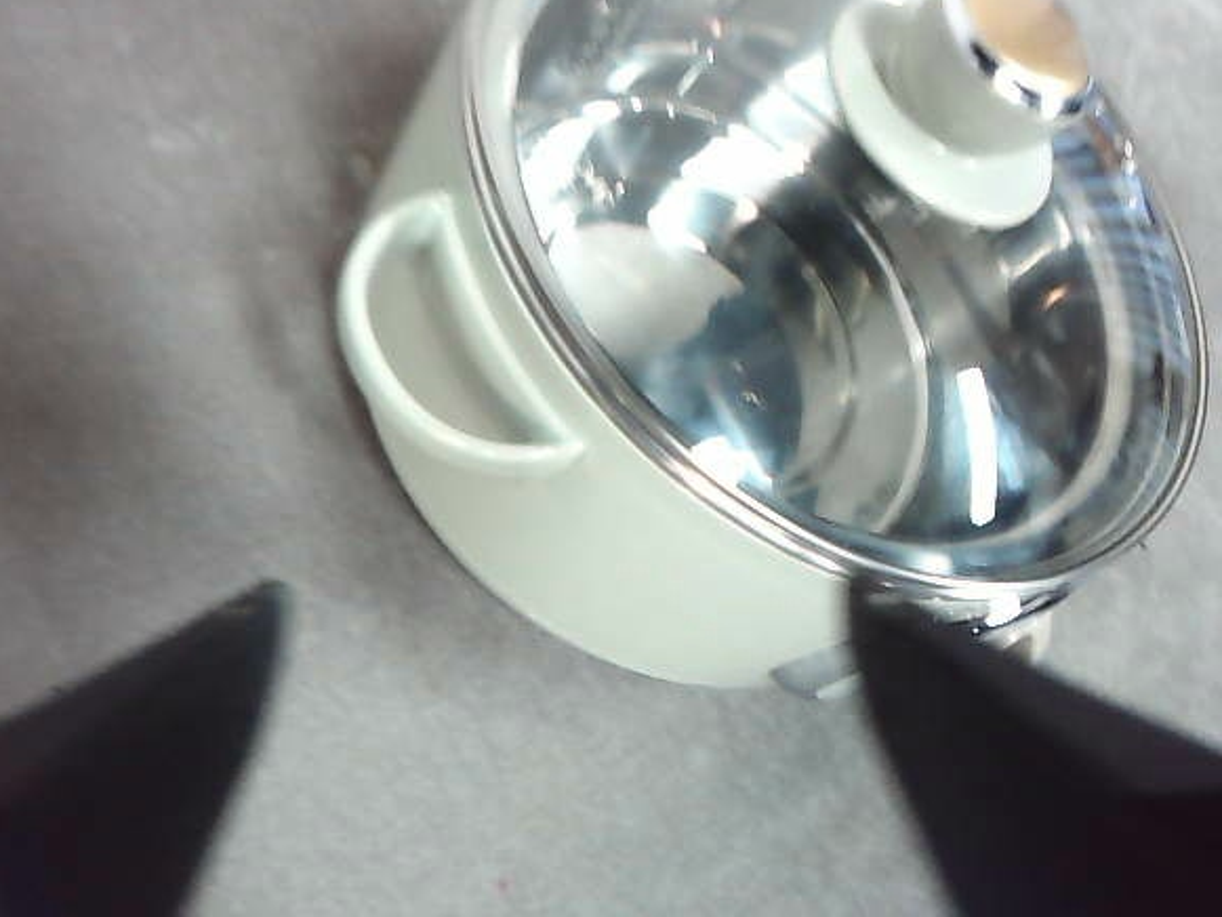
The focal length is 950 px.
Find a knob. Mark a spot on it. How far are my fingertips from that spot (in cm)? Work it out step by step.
Where the fingertips would meet: at (564, 606), depth ~ 13.3 cm
Knob: at (960, 78), depth ~ 21.2 cm
Ahead = object depth - fingertip depth = 21.2 - 13.3 = 7.9 cm
Right of the fingertips ~ 8.7 cm
Down from the fingertips ~ -10.1 cm
Distance = sqrt(ahead**2 + right**2 + down**2) = sqrt(7.9**2 + 8.7**2 + (-10.1)**2) = 15.5 cm
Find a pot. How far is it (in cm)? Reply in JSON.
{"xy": [571, 541], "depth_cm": 24.4}
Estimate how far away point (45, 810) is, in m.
0.081
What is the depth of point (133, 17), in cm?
35.8
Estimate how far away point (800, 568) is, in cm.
21.2
